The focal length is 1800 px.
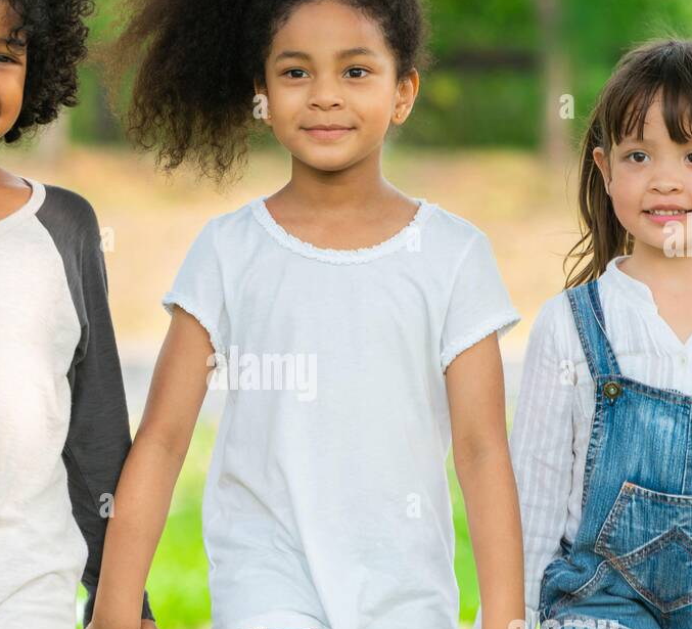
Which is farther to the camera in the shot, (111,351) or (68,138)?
(68,138)

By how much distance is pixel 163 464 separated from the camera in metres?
2.83

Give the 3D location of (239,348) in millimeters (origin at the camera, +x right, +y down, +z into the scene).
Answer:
(-169, 53, 2854)

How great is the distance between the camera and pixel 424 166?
8.89m

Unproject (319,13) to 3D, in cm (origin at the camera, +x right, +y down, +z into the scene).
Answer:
(-4, -48, 294)

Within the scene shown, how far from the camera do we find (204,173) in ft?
10.4

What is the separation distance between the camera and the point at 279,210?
2955 millimetres

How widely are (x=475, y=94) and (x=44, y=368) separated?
20.4 feet

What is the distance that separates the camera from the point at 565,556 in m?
2.89

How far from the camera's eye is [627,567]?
280cm

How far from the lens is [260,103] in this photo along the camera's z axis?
3.05 meters

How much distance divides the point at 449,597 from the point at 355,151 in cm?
72

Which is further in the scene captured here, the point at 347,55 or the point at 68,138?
the point at 68,138

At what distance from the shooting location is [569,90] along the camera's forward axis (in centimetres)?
885

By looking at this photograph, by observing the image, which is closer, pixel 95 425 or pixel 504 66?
pixel 95 425

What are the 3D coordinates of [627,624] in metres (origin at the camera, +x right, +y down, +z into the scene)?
(0.43, 0.48, 2.77)

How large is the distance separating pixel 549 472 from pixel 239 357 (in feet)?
1.76

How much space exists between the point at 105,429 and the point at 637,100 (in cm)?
102

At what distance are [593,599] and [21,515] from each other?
0.90 meters

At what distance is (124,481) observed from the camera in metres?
2.82

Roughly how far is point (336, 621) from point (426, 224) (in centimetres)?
66
